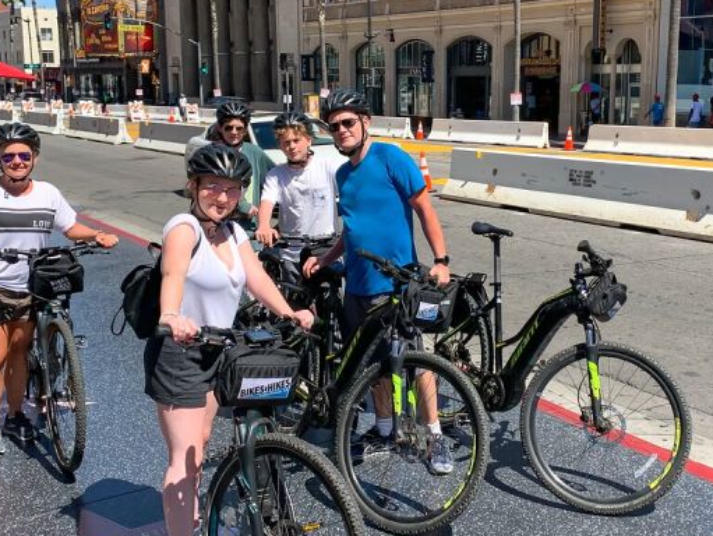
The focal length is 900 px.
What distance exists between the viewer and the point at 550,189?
14.2 meters

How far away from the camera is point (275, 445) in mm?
3170

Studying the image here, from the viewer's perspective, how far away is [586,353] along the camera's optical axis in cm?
425

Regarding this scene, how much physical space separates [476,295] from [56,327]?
2.24 m

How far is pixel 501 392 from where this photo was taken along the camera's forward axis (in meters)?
4.70

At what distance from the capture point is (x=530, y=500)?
14.8 feet

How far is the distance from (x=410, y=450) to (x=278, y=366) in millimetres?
1395

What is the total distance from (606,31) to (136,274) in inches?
1329

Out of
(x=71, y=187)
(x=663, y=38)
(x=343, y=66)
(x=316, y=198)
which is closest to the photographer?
(x=316, y=198)

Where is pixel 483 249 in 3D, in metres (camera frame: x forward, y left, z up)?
(11.17, -1.59, 0.24)

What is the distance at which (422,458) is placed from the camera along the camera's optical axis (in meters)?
4.45

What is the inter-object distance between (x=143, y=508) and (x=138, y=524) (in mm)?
169

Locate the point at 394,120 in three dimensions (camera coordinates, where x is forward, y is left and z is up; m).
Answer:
(36.99, -1.57, 6.09)

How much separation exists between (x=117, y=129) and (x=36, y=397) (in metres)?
31.5

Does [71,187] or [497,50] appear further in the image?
[497,50]

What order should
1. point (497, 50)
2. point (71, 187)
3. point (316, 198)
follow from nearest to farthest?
point (316, 198) < point (71, 187) < point (497, 50)

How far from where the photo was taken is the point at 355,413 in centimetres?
426

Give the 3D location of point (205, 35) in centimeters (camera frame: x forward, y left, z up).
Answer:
(7245, 1201, 1862)

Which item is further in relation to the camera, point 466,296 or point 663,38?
point 663,38

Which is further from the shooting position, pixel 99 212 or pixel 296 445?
pixel 99 212

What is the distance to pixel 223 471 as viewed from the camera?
336cm

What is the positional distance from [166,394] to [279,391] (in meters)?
0.48

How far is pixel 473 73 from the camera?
137ft
